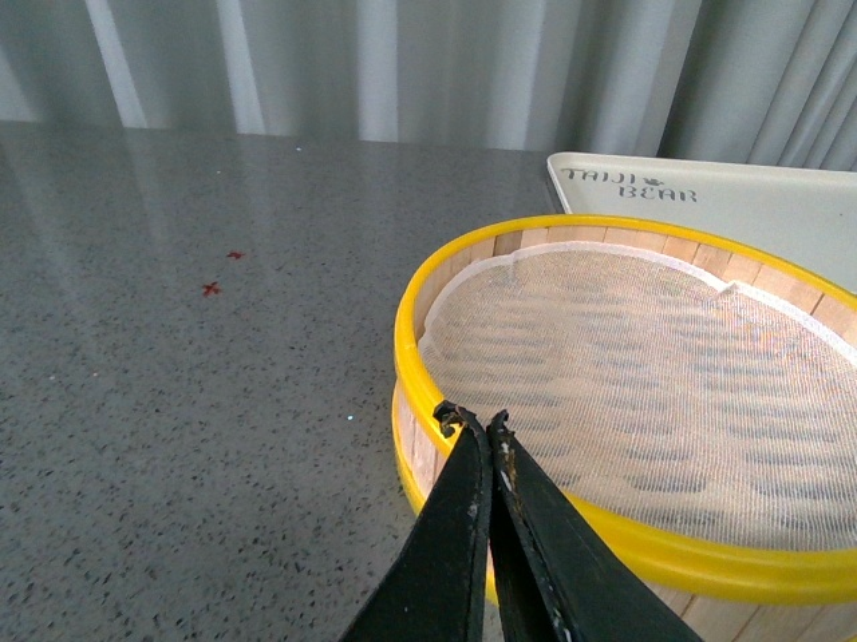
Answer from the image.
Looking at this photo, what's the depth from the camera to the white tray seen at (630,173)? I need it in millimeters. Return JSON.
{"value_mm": 600}
